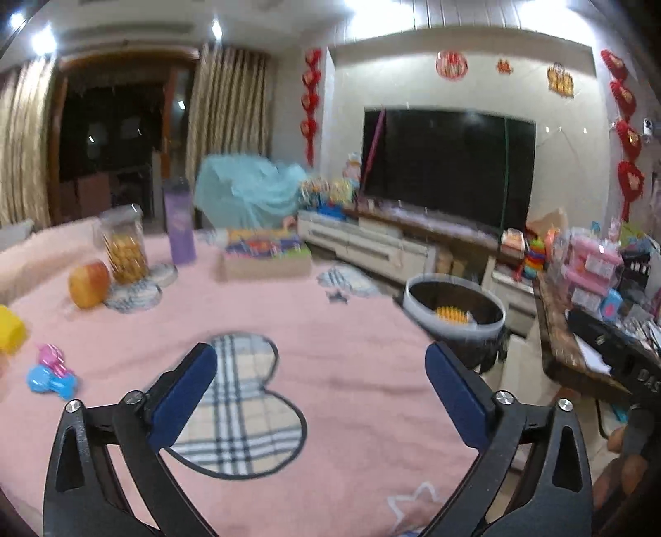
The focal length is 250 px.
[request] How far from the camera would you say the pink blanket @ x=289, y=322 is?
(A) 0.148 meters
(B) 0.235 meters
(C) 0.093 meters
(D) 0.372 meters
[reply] (D)
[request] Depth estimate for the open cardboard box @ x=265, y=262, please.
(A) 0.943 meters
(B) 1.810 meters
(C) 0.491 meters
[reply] (C)
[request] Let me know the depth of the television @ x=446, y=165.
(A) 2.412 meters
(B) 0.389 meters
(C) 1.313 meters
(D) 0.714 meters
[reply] (C)
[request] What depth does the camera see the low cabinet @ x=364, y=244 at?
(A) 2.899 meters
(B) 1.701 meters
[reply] (B)
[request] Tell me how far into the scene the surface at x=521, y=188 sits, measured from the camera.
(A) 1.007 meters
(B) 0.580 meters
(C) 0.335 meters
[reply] (A)
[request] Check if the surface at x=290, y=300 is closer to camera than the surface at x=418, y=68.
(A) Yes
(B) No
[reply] (A)
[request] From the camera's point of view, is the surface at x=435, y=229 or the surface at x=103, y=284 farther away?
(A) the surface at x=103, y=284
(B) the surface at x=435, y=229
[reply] (B)
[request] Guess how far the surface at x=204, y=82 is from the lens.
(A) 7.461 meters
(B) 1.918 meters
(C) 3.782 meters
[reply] (B)
